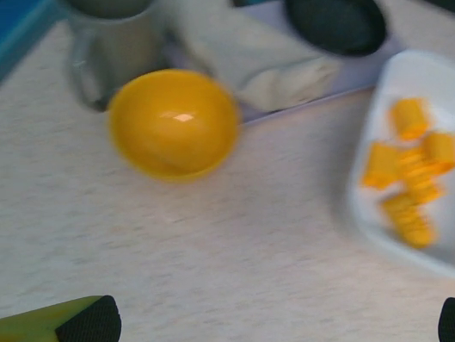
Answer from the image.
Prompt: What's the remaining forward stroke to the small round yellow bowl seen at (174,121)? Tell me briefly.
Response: 25.8 centimeters ahead.

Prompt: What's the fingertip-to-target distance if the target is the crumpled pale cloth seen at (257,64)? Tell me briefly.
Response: Looks like 33.3 centimeters.

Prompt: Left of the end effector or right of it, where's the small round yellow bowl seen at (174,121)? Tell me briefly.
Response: The small round yellow bowl seen at (174,121)? left.

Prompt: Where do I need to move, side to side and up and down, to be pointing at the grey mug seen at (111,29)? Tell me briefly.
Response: It needs 13.0 centimeters to the left and 6.8 centimeters up.

